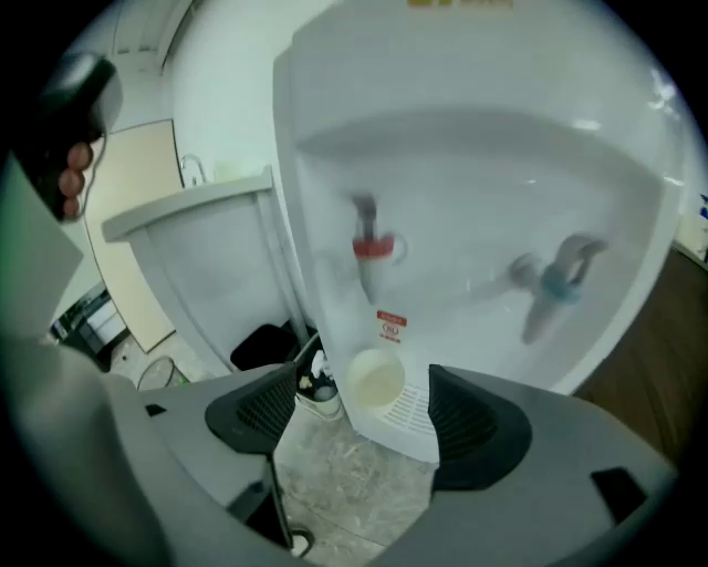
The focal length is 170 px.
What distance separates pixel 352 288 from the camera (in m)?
0.172

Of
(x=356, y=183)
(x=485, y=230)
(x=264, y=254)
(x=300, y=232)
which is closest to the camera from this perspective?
(x=485, y=230)

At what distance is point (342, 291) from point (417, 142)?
0.146 metres

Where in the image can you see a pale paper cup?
[376, 382]

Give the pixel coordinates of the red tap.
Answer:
(371, 249)

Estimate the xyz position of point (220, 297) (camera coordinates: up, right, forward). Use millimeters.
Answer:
(-43, -390, 406)

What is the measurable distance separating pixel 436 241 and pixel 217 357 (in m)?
0.616

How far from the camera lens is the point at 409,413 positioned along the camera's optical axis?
0.766 ft

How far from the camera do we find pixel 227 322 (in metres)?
0.428

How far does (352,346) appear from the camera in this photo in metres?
0.222

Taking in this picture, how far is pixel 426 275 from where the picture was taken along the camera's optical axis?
0.405ft

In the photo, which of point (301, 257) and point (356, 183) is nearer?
point (356, 183)

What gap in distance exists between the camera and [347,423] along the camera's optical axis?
1.509 feet

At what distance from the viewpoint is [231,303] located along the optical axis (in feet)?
1.434

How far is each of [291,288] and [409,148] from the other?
1.951 ft

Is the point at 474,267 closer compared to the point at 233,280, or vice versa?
the point at 474,267

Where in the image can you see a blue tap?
[553,282]

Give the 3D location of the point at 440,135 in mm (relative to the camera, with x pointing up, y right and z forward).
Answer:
(82, 47, 69)

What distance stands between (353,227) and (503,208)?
108 millimetres

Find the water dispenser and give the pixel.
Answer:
(476, 189)

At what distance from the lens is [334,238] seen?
5.78 inches
